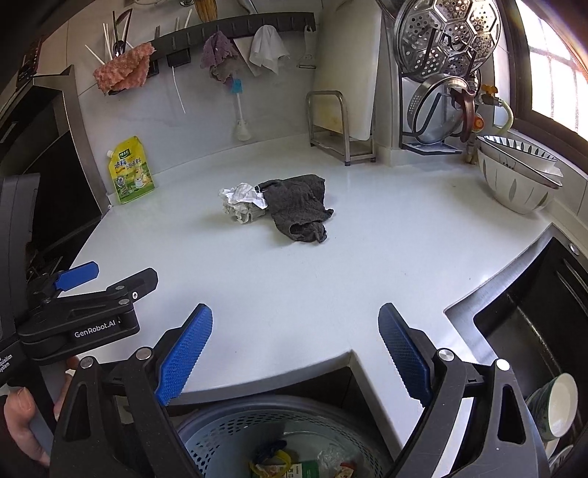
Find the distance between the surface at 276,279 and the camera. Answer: Maybe 0.233 m.
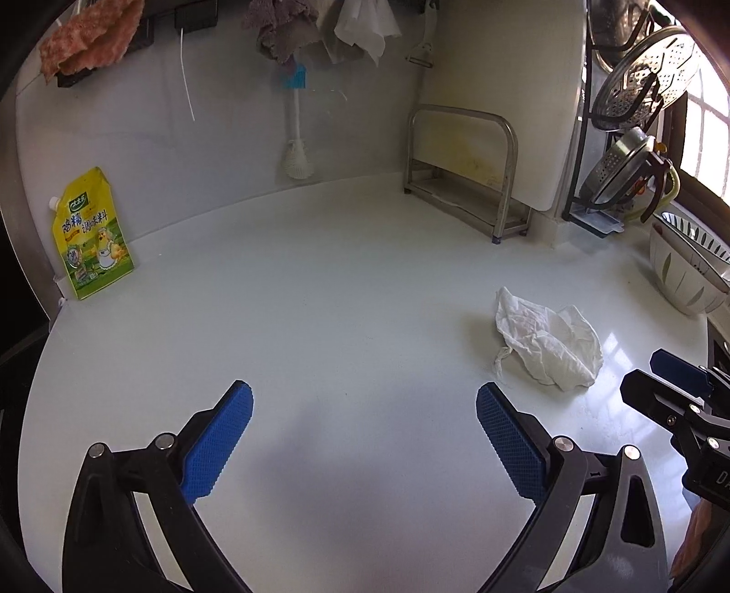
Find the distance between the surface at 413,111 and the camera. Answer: Maybe 0.371 m.
